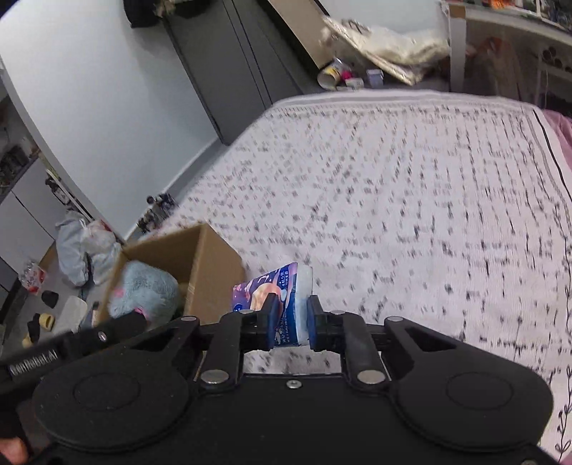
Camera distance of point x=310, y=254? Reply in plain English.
The distance between the lens and point x=310, y=254 is 31.4 centimeters.
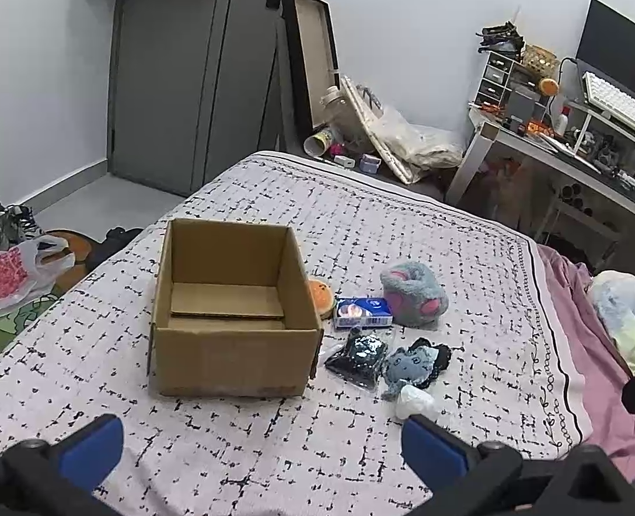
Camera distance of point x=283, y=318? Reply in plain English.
The distance between the lens and point x=283, y=318 is 53.8 centimeters.
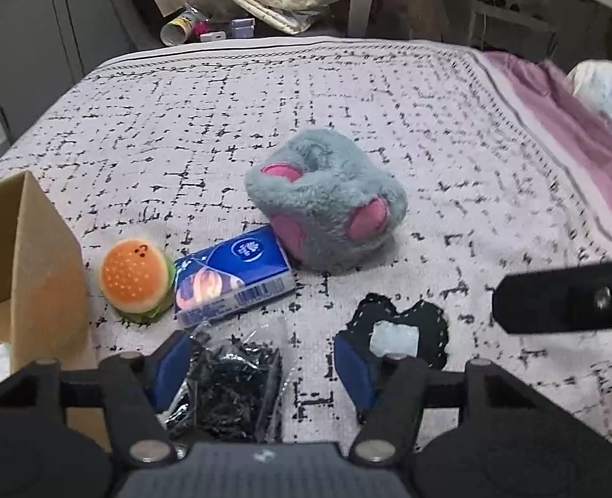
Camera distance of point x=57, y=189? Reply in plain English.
The distance between the lens and point x=57, y=189 is 32.8 centimeters.
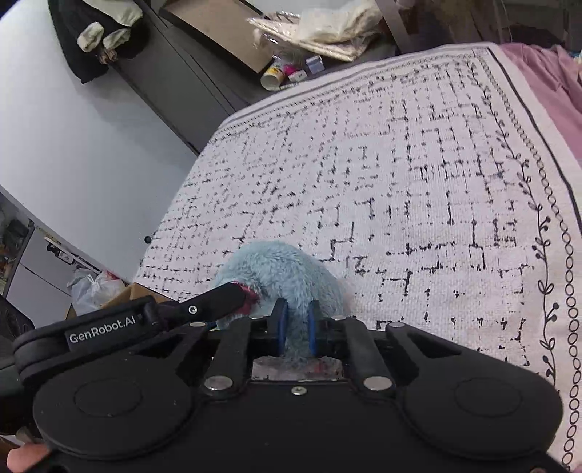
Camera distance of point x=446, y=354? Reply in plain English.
The distance between the lens and point x=446, y=354 is 6.7 centimeters.
